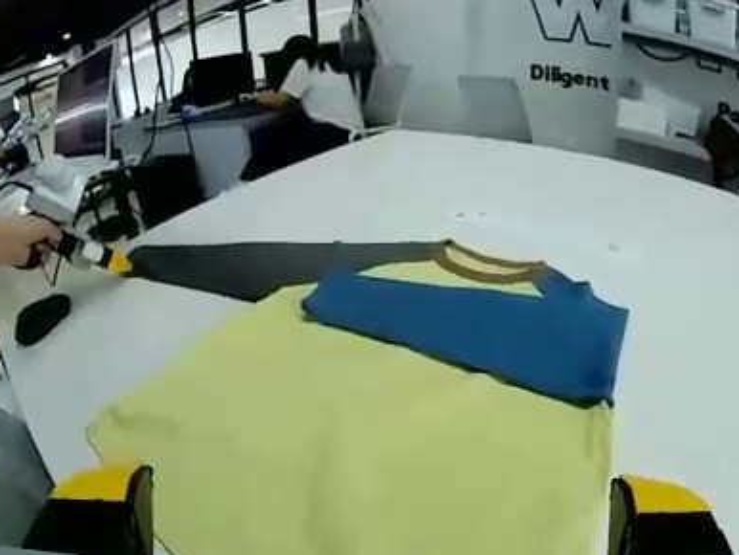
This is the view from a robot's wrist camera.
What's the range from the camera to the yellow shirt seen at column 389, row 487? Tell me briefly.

23 cm or so.

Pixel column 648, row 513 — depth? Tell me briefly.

Around 6 cm.

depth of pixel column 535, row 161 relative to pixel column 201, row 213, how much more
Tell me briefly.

Pixel column 535, row 161 is 16 cm farther back.

